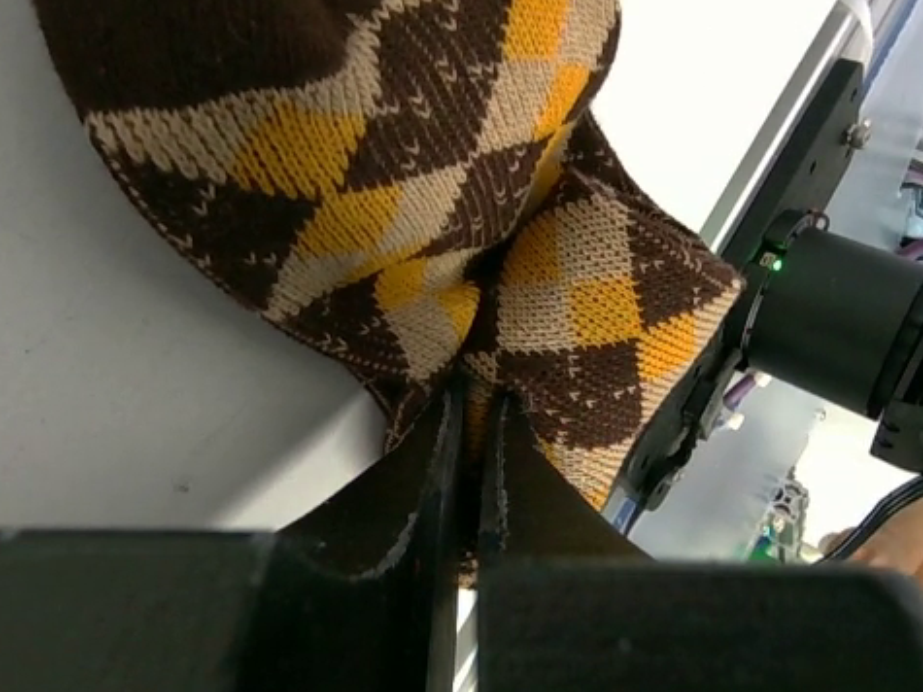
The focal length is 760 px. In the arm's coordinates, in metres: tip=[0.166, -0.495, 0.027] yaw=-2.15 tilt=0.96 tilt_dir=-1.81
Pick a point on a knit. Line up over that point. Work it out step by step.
Knit: at (331, 53)
Where the gripper would land: (481, 406)
Error right in the picture ≈ -0.030 m
Error up in the picture ≈ 0.076 m
Picture right, in the arm's axes = (cos(yaw), sin(yaw)) = (cos(-2.15), sin(-2.15)) = (-0.547, -0.837)
Picture up, in the arm's axes = (-sin(yaw), cos(yaw)) = (0.837, -0.547)
Move = error right × picture right + error up × picture up = -0.030 × (-0.547, -0.837) + 0.076 × (0.837, -0.547) = (0.080, -0.016) m
New position = tip + move = (0.166, -0.495) + (0.080, -0.016) = (0.246, -0.511) m
Length of the move = √(0.080² + (-0.016)²) = 0.082 m
Lined up already (within 0.02 m)? 0.082 ≥ 0.02, so no
